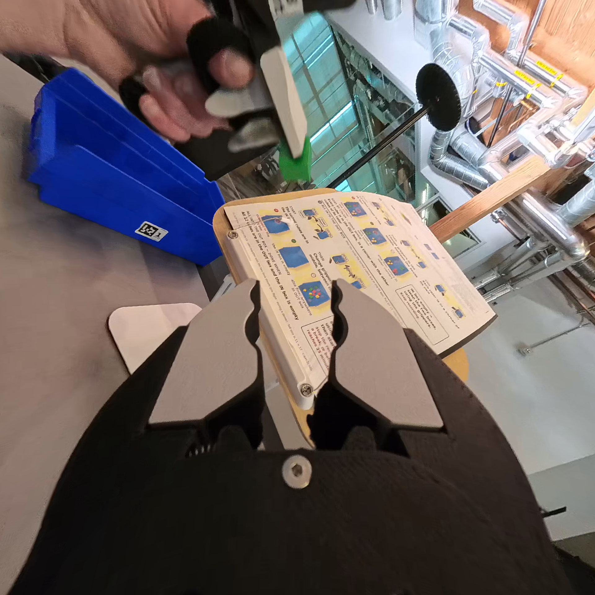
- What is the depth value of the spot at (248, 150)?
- 1127 mm
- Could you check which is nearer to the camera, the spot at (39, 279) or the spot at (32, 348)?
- the spot at (32, 348)
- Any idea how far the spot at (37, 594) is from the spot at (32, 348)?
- 279 mm
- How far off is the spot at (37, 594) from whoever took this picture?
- 38 mm
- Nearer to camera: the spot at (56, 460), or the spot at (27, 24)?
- the spot at (27, 24)
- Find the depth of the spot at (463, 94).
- 2473 mm
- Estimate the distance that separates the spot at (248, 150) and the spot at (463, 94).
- 2669 mm
